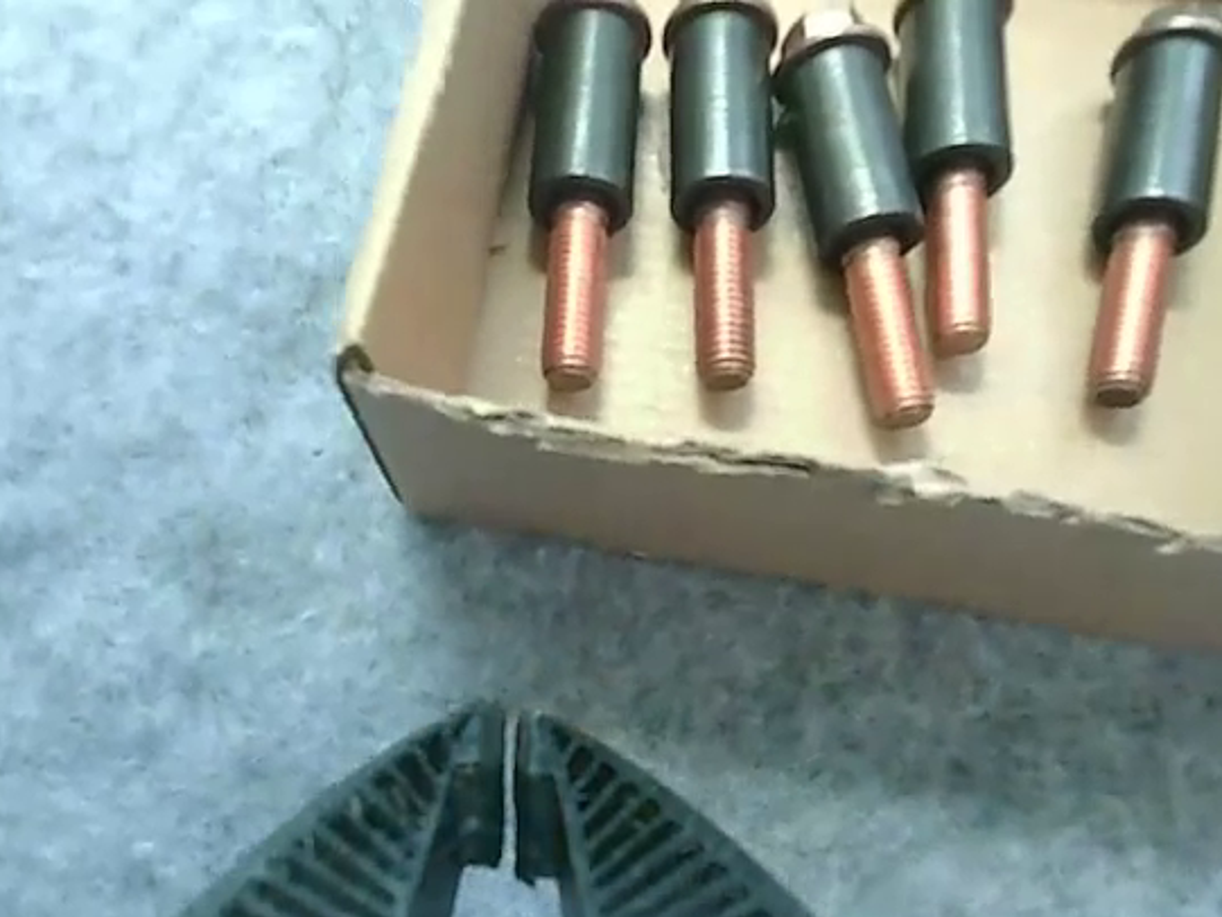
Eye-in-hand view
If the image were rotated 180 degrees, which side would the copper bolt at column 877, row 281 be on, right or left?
left
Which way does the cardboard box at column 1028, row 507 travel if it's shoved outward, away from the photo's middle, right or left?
right
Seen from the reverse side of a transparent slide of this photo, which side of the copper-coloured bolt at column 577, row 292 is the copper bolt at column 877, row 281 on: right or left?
left
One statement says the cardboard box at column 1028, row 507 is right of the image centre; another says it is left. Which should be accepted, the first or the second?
the first
